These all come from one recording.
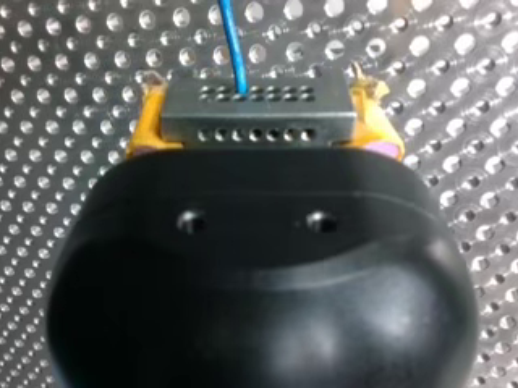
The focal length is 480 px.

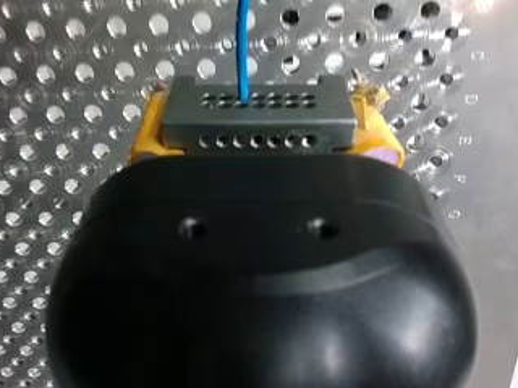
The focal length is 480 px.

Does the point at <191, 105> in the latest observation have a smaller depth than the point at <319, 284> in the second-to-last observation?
no
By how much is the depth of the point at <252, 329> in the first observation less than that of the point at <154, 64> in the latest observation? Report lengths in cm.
17.0 cm
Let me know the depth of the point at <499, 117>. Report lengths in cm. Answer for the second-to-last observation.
24.4 cm
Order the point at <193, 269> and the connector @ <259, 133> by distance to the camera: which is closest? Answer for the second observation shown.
the point at <193, 269>
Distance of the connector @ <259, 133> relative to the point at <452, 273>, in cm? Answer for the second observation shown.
5.7 cm
